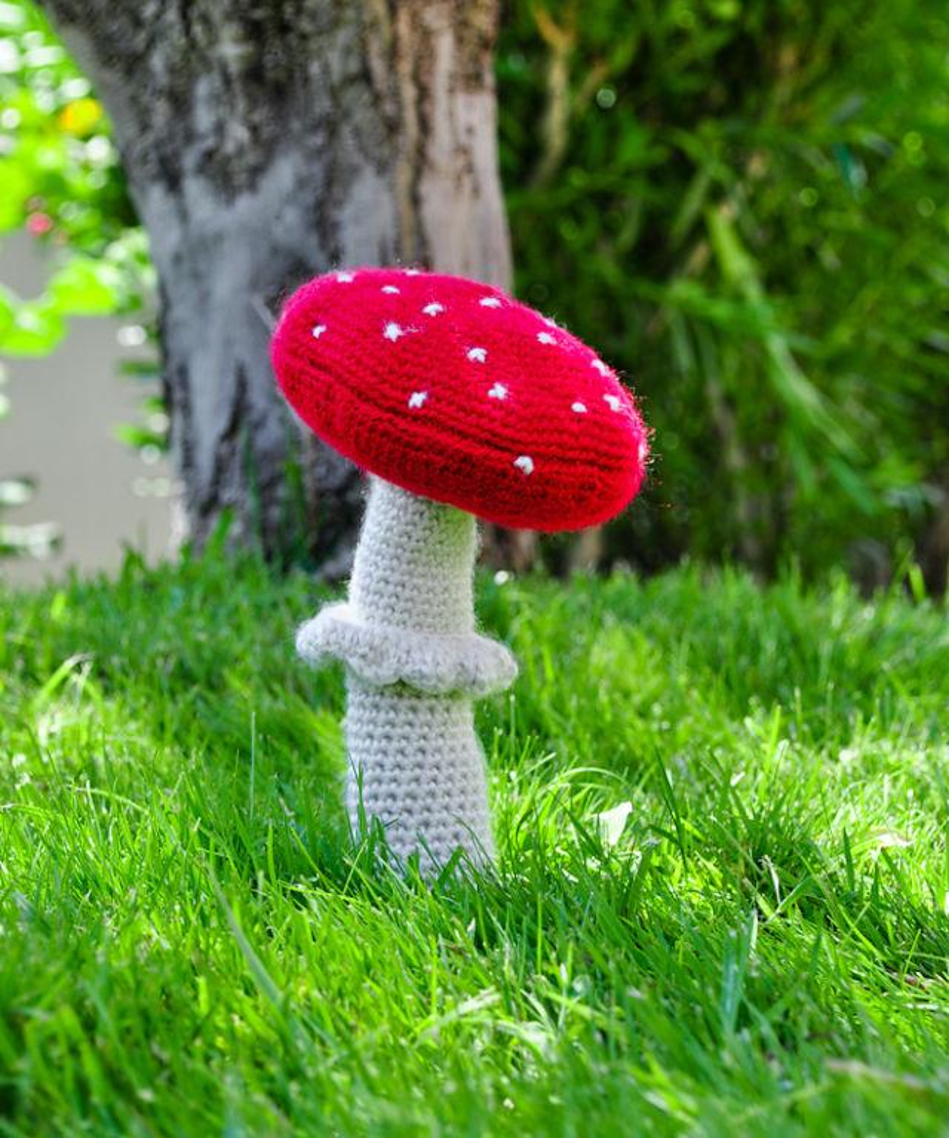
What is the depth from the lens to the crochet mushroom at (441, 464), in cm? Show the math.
Edge pixels: (430, 271), (482, 868)
Real size parallel to the image plane ~ 21.4 cm
Apparent size = sqrt((482 - 430)**2 + (868 - 271)**2) = 599 px
Focal length ~ 2440 px
Distance = focal length * real size / apparent size = 2440 * 21.4 / 599 = 87.2 cm
